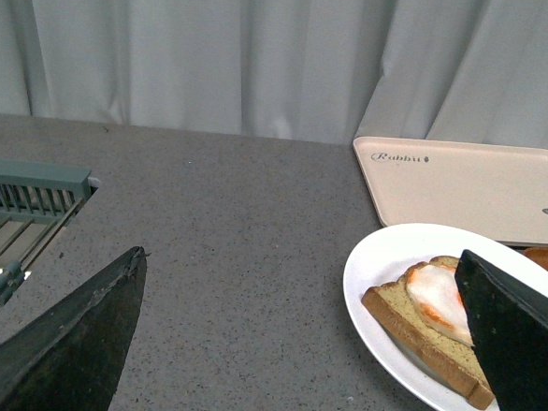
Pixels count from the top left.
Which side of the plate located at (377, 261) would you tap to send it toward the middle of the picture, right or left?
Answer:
Right
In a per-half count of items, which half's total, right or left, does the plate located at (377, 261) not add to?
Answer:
Left
